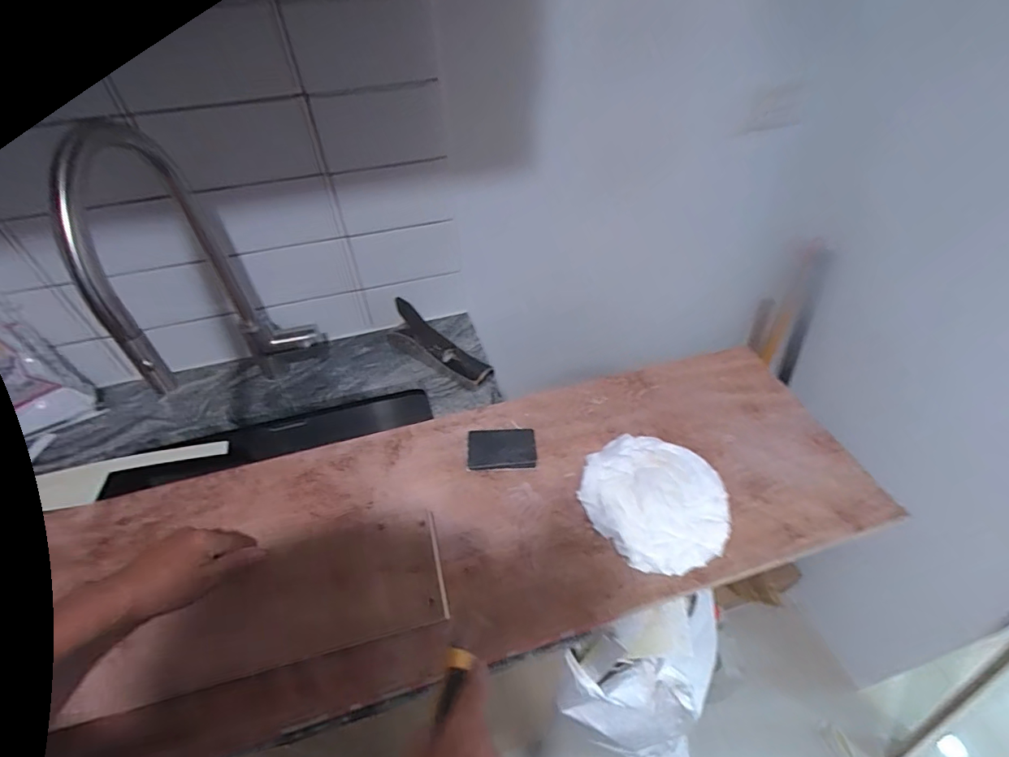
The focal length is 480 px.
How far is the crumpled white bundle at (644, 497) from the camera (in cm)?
62.1
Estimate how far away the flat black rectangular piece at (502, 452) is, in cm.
68.0
